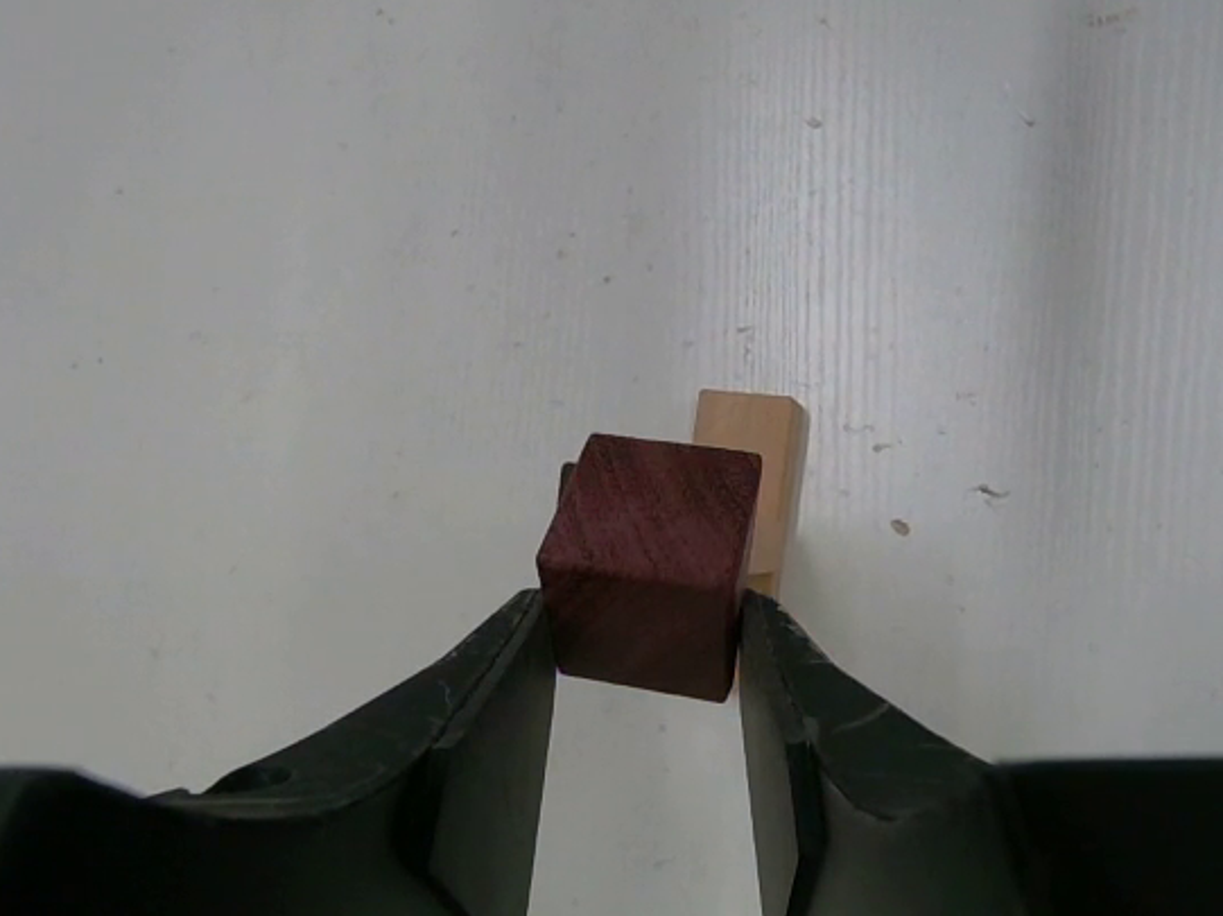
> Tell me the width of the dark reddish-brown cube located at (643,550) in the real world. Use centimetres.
2.9 centimetres
